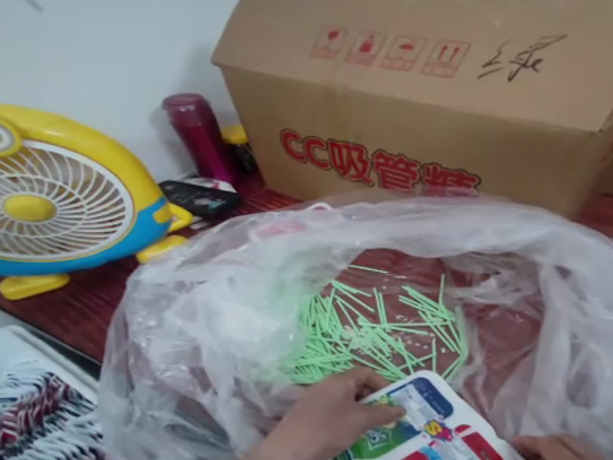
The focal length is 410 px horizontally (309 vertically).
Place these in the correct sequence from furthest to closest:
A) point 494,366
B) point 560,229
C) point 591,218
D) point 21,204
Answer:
point 591,218
point 21,204
point 494,366
point 560,229

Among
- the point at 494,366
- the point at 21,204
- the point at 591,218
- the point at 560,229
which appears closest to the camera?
the point at 560,229

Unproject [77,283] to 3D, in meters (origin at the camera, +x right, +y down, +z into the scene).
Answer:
(-0.301, 0.100, 0.622)

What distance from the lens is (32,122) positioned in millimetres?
476

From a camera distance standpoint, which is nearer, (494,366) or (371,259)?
(494,366)

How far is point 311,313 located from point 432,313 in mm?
144

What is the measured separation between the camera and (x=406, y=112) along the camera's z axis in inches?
16.89

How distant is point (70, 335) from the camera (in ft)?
1.760

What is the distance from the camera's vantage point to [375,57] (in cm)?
44.6

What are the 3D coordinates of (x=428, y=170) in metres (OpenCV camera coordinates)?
(0.138, -0.089, 0.460)

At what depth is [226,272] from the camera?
43.4cm

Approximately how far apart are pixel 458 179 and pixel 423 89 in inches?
4.83

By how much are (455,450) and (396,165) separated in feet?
1.278

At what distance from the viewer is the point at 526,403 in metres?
0.340

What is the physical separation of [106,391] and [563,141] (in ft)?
1.749

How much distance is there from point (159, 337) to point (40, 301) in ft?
0.926

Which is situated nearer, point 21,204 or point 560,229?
point 560,229

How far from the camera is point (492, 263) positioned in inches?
16.66

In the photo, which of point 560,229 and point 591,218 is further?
point 591,218

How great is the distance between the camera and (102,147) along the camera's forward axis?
51.9 centimetres

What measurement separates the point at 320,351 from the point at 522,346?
218mm

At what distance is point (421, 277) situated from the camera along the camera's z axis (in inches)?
20.32

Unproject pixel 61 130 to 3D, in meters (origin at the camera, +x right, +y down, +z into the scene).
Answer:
(-0.240, -0.130, 0.493)
